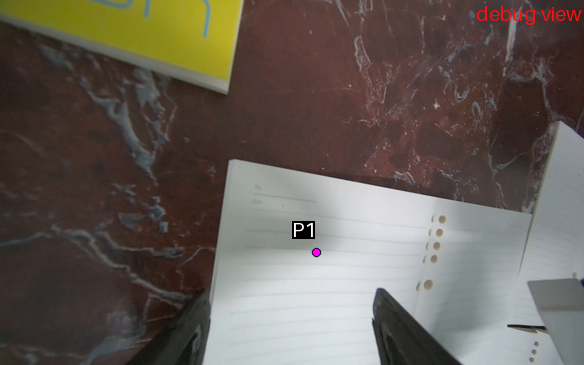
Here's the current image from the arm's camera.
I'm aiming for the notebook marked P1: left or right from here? right
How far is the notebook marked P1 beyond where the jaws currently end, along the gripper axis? 2.5 cm
